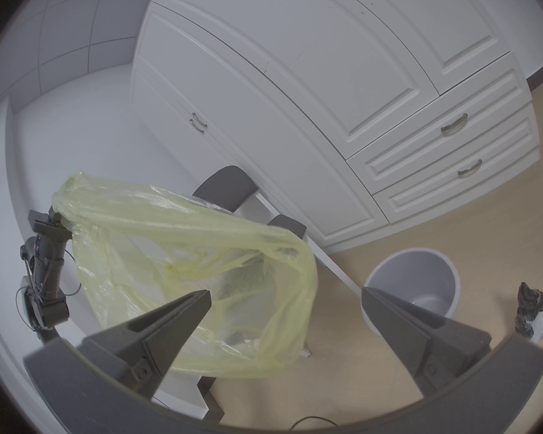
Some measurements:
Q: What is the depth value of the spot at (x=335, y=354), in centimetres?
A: 48.1
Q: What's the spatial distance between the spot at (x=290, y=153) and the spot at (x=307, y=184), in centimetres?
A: 15.7
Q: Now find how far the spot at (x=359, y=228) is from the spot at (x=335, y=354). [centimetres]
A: 55.8
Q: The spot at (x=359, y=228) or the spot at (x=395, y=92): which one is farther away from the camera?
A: spot at (x=359, y=228)
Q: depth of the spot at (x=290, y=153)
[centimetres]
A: 64.3
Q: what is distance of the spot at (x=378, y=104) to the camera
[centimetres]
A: 38.3
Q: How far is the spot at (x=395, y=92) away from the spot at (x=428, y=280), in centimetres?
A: 55.7
